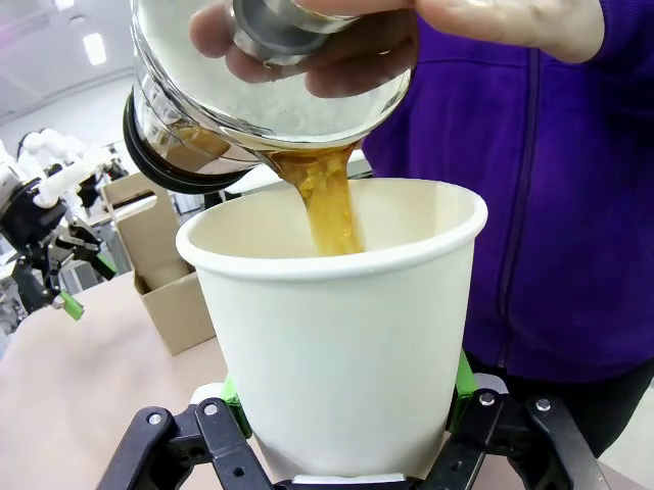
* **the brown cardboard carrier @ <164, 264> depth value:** 48 centimeters
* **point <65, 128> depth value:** 469 centimeters
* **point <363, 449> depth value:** 8 centimeters
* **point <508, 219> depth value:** 25 centimeters
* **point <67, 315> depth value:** 62 centimeters
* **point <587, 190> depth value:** 20 centimeters
